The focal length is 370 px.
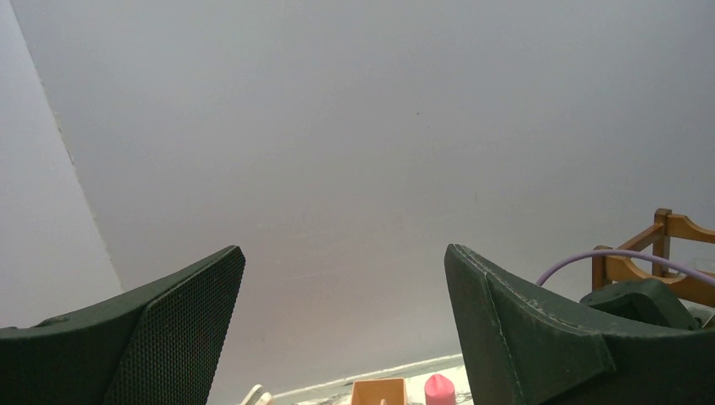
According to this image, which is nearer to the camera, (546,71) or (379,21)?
(379,21)

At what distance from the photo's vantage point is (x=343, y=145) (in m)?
0.618

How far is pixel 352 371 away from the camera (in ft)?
2.409

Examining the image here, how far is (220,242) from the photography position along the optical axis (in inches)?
25.13

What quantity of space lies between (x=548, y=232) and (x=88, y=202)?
0.826 metres

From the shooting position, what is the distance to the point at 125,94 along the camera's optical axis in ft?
1.856

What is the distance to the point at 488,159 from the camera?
65.2 cm

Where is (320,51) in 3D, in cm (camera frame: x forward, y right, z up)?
(57.7, -6.4, 24.7)

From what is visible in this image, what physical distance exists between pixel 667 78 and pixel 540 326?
82.0 centimetres

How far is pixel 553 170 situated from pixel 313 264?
47.7 centimetres

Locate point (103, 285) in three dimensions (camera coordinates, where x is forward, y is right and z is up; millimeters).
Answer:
(593, -423, -130)

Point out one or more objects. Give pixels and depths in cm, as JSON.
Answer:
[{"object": "back wall", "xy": [345, 254], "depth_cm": 66.8}]

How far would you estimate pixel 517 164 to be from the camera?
0.661m

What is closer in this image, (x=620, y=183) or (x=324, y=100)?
(x=324, y=100)

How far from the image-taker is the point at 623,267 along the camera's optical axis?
0.494 meters

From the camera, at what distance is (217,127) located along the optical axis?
0.591 metres

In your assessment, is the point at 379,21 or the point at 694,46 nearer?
the point at 379,21

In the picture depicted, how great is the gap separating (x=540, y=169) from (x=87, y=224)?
2.579 feet
